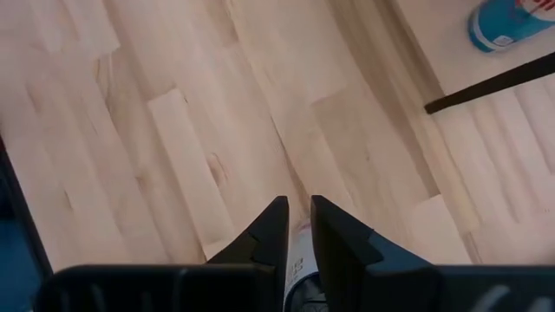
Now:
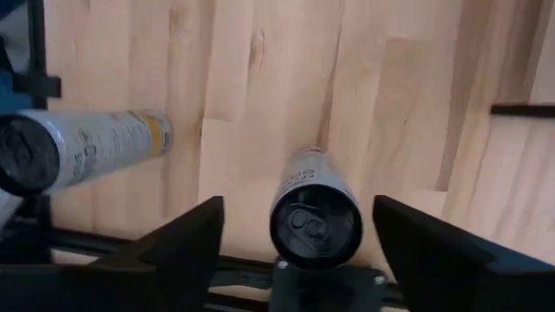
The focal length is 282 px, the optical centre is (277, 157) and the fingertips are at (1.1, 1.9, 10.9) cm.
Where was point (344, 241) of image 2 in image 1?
out of view
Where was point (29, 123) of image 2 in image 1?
out of view
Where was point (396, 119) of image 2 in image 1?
[359, 160]
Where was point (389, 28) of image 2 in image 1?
[309, 94]
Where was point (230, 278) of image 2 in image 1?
out of view
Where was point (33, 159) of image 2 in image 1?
out of view
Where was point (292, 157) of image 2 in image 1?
[293, 239]
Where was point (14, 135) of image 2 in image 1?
out of view
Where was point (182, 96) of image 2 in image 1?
[177, 241]
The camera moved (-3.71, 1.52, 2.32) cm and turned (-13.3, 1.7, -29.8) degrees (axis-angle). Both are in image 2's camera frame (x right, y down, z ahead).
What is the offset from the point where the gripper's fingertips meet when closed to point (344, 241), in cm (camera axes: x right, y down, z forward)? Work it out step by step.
Same point in image 1: out of view, so can't triangulate
Depth: about 16.1 cm
Right of the camera = (x - centre x) * depth / focal length = (344 - 277) * 16.1 / 282 = 3.8 cm
Down from the camera = (y - centre y) * depth / focal length = (241 - 157) * 16.1 / 282 = 4.8 cm
From the fingertips = (right, down, depth) - fingertips = (3.8, 4.8, 16.1) - (1.1, 1.9, 10.9) = (2.7, 2.9, 5.2) cm
If I closed now, would that point be between the fingertips? no
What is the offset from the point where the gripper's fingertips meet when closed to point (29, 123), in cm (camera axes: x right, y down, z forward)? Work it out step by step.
Same point in image 1: out of view, so can't triangulate
Depth: about 17.3 cm
Right of the camera: about -15.4 cm
Down from the camera: about -2.1 cm
From the fingertips = (right, down, depth) - fingertips = (-15.4, -2.1, 17.3) - (1.1, 1.9, 10.9) = (-16.5, -4.0, 6.4) cm
If I closed now, would that point be between the fingertips? no
